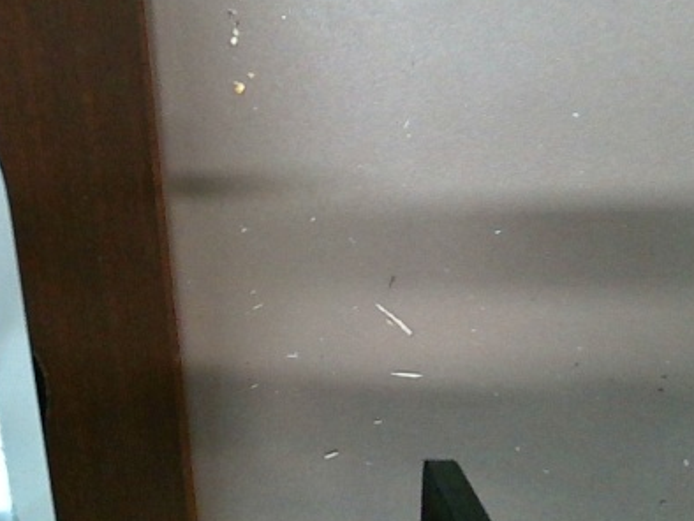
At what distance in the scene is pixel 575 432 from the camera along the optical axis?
26.4 centimetres

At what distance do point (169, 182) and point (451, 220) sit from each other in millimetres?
109

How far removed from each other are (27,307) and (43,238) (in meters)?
0.02

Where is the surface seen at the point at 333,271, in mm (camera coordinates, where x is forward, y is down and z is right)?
(262, 4, -6)

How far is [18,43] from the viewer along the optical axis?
0.553ft

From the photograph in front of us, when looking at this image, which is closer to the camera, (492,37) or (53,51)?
(53,51)

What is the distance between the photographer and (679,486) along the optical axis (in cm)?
26.3

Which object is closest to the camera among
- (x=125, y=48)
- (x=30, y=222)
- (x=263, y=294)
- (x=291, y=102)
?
(x=30, y=222)

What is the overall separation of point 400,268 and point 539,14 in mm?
99

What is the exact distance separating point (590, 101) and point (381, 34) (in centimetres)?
7.3

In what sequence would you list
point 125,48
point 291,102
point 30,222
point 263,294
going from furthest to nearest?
point 263,294 > point 291,102 > point 125,48 > point 30,222

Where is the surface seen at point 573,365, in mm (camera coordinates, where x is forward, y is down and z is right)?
(257, 37, 80)

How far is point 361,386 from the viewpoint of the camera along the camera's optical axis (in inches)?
10.74

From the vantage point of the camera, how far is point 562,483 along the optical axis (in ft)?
0.89

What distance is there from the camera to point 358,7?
23.5 cm

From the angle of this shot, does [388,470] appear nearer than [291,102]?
No

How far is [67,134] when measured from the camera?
0.19 metres

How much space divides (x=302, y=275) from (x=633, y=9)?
0.14 metres

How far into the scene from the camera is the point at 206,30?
0.24m

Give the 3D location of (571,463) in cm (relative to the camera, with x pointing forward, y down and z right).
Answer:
(26.7, 7.5, 8.2)

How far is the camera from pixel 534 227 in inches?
9.69

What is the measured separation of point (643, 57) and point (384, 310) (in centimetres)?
12.2

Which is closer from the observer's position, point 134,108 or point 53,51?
point 53,51
